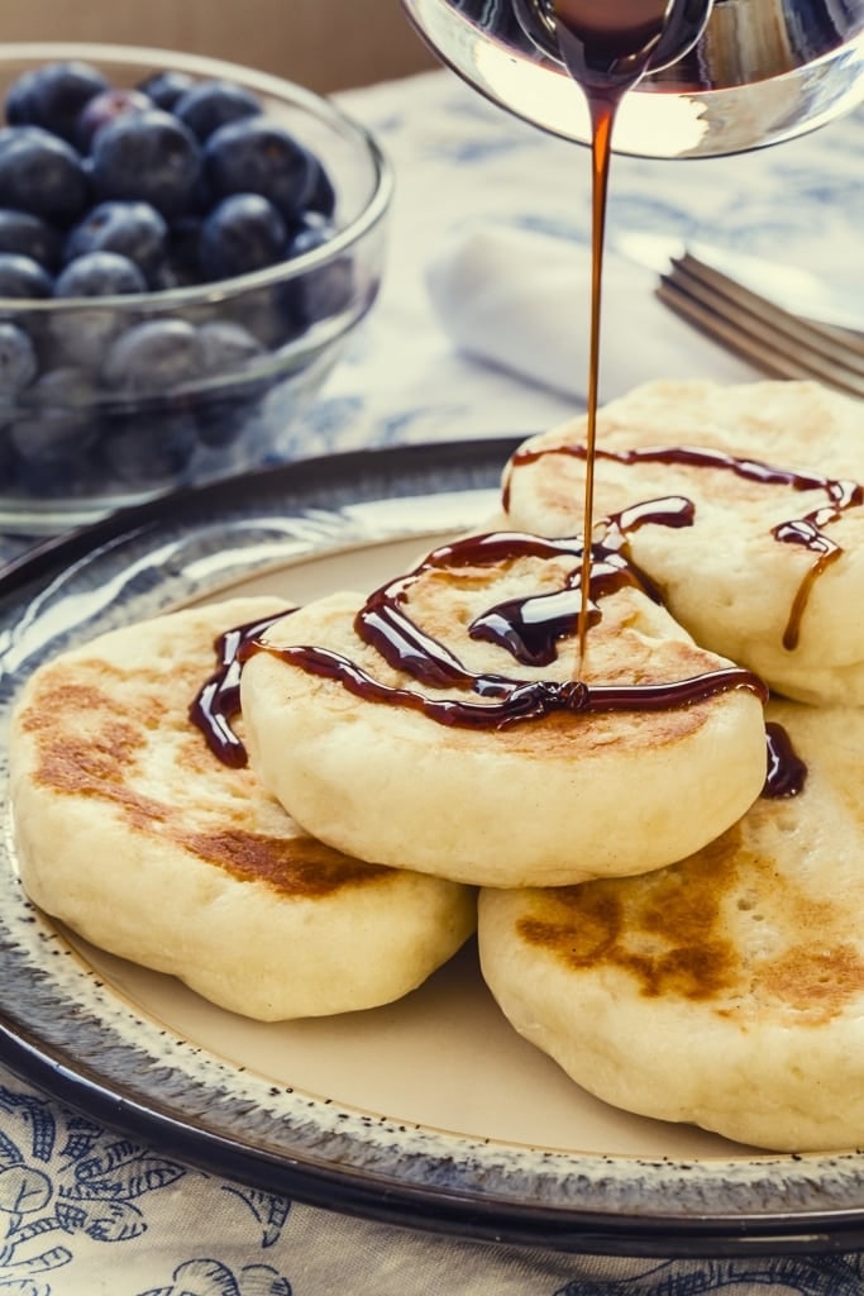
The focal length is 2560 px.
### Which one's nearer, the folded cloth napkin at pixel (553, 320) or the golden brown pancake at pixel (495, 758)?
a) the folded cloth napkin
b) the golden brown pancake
b)

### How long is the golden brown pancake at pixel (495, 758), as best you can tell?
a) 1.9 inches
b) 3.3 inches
b)

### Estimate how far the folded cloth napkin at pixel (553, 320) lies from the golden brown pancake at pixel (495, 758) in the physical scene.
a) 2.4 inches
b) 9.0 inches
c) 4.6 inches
b)

